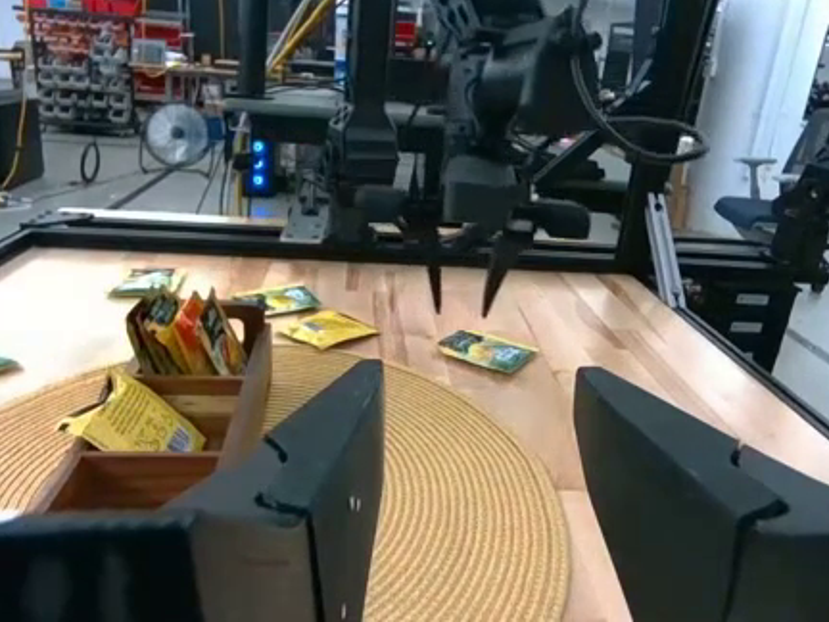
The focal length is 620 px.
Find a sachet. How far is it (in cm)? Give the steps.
Position in the image: (488, 352)
Endpoints: (443, 338), (526, 362)
Apparent size = √((526 - 443)² + (362 - 338)²) = 86 px
Real size ≈ 7.6 cm
Depth = focal length · real size / apparent size = 620 · 7.6 / 86 = 54.8 cm
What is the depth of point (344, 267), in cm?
68.5
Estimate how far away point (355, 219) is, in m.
0.73
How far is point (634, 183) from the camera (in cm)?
75.1
